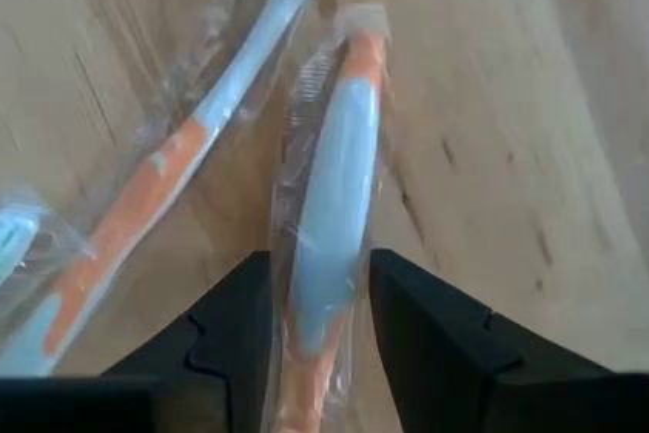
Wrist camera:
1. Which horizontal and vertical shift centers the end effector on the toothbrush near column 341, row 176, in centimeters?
0.2 cm right and 2.0 cm up
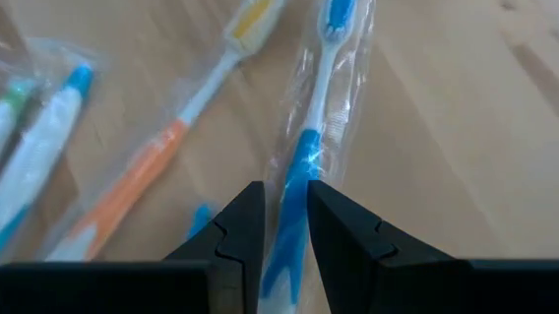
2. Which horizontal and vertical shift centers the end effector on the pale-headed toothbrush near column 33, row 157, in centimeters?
9.9 cm left and 0.5 cm up
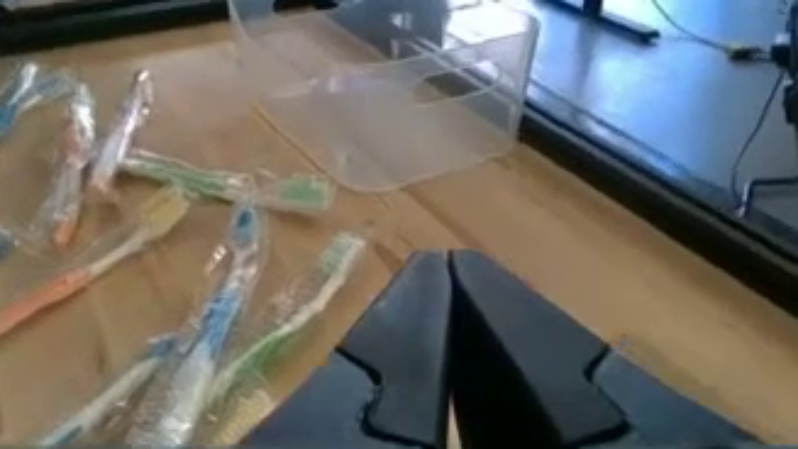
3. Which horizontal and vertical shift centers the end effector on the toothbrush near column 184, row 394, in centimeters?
8.3 cm left and 13.2 cm down
